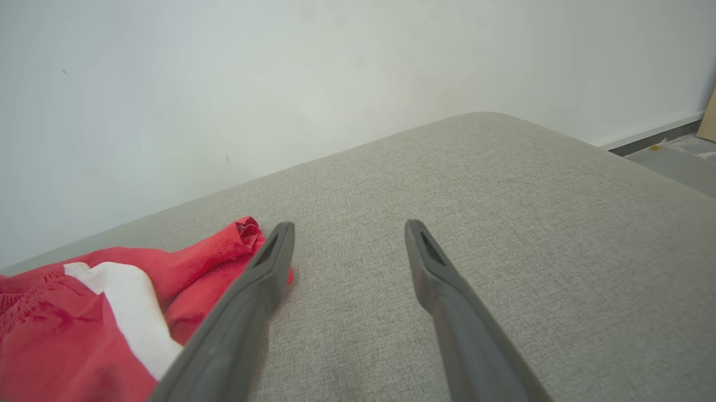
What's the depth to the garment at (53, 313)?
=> 0.196 m
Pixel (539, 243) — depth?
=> 0.201 m
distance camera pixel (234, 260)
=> 0.211 m
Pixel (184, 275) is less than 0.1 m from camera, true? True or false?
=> false
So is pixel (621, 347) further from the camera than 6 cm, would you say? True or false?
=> true
